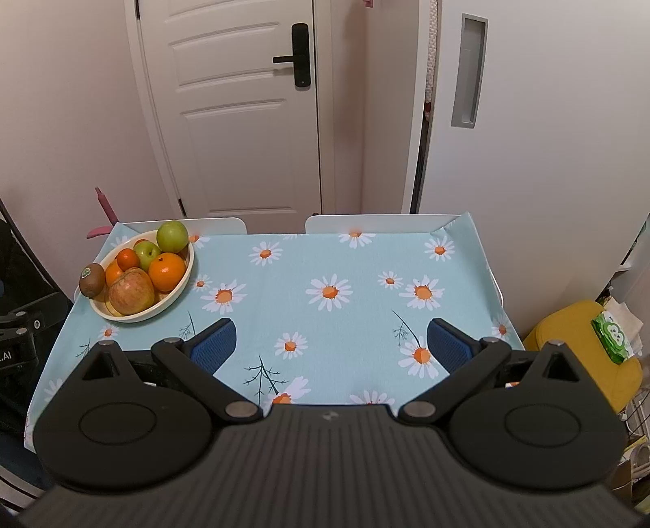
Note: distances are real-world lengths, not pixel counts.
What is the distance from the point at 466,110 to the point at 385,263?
0.986 ft

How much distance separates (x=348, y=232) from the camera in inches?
20.48

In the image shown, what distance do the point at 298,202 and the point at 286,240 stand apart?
3.415 feet

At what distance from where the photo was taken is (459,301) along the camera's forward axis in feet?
1.342

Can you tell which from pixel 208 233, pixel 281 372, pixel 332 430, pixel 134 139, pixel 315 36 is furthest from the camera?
pixel 134 139

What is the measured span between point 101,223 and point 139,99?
0.626 meters

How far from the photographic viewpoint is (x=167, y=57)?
99.5 cm

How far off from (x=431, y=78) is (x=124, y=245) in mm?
613

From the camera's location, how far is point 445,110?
445 mm

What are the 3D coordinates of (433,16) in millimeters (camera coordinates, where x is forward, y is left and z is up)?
(343, -161, 358)

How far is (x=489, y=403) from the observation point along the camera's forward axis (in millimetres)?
54

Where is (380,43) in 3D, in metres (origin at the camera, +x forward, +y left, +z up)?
(0.661, -0.137, 0.545)

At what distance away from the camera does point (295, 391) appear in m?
0.320

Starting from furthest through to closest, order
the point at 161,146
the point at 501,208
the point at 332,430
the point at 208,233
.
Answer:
1. the point at 161,146
2. the point at 501,208
3. the point at 208,233
4. the point at 332,430

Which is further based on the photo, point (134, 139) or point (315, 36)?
point (134, 139)

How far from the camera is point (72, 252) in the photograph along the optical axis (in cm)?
77.7

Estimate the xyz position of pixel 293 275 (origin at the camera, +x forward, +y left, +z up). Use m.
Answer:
(0.457, 0.054, -0.040)

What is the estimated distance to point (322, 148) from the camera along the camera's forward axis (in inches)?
52.34

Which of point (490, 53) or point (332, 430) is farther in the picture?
point (490, 53)

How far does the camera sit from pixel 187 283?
17.56 inches

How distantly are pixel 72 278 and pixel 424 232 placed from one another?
109.5cm

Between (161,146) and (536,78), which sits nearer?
(536,78)

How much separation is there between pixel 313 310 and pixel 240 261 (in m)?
0.158
